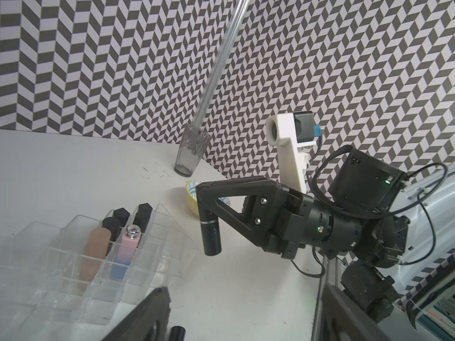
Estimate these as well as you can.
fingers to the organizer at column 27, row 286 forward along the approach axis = 86 mm.
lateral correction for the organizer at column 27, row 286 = Left.
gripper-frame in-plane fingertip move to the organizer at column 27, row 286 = 246 mm left / 111 mm down.
